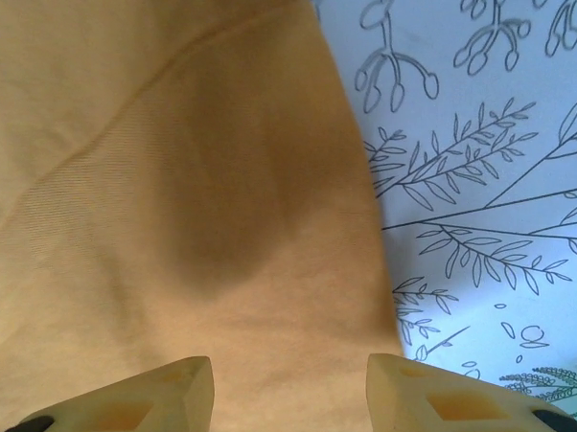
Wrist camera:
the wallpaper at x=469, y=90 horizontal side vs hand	right
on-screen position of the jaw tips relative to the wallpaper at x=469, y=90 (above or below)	below
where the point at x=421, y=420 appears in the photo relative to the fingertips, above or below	below
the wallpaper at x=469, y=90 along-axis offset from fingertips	1.7 cm
